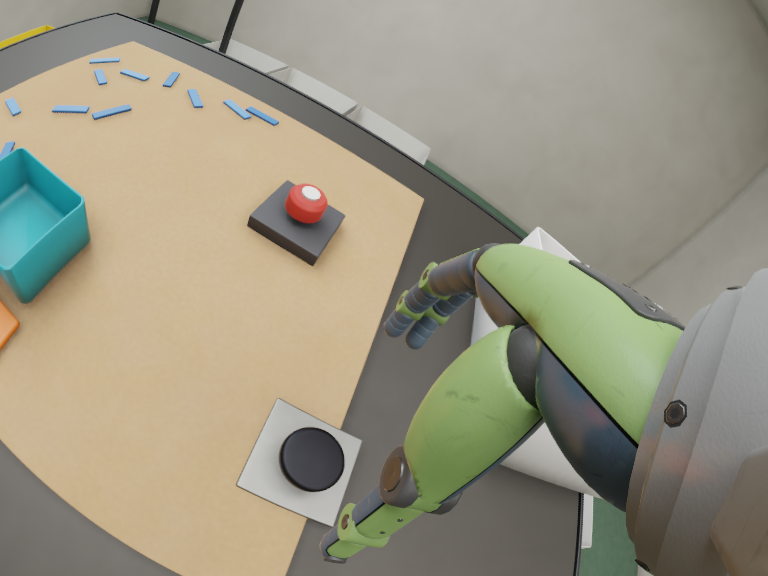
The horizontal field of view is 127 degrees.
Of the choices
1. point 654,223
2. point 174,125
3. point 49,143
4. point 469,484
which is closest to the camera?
point 469,484

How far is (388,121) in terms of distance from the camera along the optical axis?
2.129 m

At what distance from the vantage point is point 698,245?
6.679 ft

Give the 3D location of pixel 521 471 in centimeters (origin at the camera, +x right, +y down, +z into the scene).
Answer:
(16.7, 22.2, 35.7)

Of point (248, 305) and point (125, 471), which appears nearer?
point (125, 471)

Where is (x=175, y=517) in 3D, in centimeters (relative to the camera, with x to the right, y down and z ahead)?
(-15.0, 16.5, 17.9)

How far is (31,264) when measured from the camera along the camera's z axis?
0.174m

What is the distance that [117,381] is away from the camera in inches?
8.26

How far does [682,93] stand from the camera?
1.497 meters

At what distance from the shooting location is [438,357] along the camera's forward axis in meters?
0.409

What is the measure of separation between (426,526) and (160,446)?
0.246 metres

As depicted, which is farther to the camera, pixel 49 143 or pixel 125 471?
pixel 49 143

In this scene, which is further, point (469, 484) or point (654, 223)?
point (654, 223)

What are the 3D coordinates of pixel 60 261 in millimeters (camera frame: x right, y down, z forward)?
(-288, -24, 212)

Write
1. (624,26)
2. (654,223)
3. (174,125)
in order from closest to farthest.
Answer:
(174,125) → (624,26) → (654,223)

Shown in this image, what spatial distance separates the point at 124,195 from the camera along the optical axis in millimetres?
297

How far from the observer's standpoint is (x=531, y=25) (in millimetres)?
1619

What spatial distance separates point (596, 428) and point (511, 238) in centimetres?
71.2

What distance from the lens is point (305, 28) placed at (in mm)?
1973

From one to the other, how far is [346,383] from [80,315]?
0.838 feet

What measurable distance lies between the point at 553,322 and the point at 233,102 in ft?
1.942

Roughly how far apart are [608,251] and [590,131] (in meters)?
1.079

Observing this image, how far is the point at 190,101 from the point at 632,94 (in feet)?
8.425
